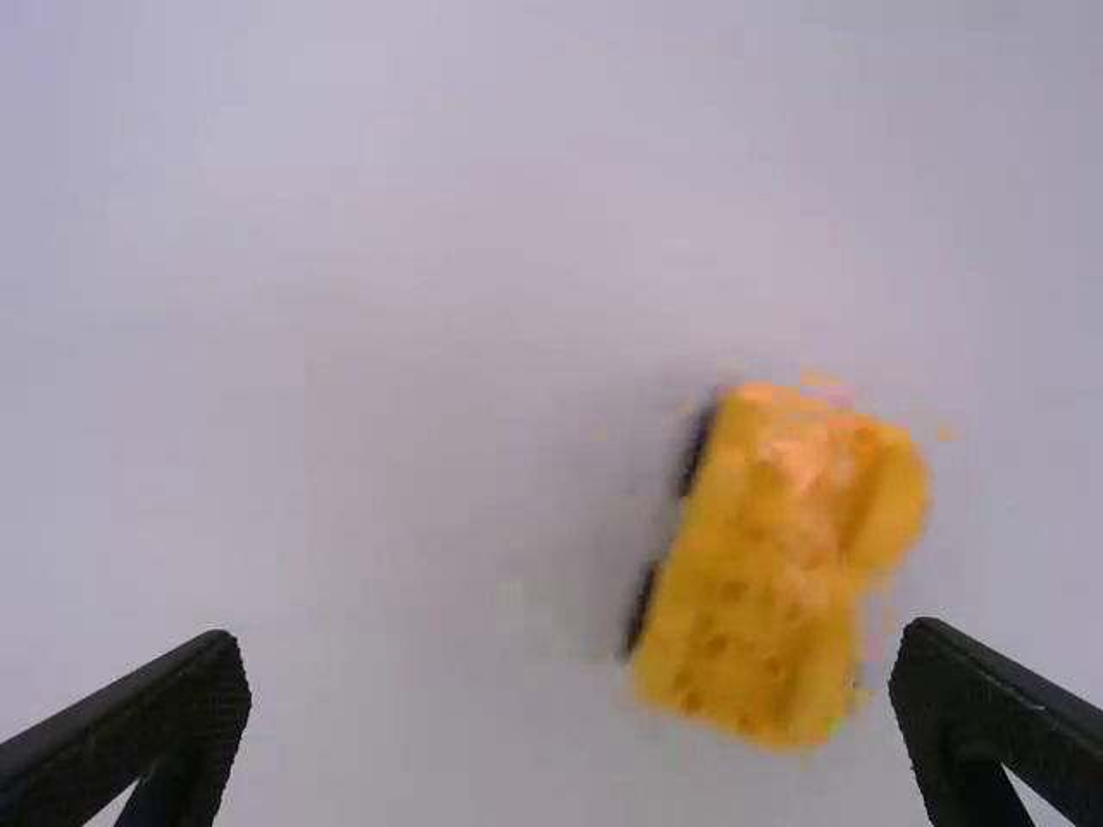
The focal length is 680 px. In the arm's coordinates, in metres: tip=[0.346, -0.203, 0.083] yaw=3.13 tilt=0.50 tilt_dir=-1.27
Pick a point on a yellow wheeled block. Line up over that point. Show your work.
Yellow wheeled block: pixel (805, 500)
Going straight down, the gripper lands at: (630, 539)
Error right in the picture ≈ 0.048 m
Error up in the picture ≈ 0.015 m
Picture right, in the arm's axes = (cos(yaw), sin(yaw)) = (cos(3.13), sin(3.13)) = (-1.000, 0.012)
Picture up, in the arm's axes = (-sin(yaw), cos(yaw)) = (-0.012, -1.000)
Move = error right × picture right + error up × picture up = 0.048 × (-1.000, 0.012) + 0.015 × (-0.012, -1.000) = (-0.048, -0.014) m
New position = tip + move = (0.346, -0.203) + (-0.048, -0.014) = (0.298, -0.217) m
Length of the move = √((-0.048)² + (-0.014)²) = 0.050 m
Lined up before moving (within 0.02 m)? 0.050 ≥ 0.02, so no
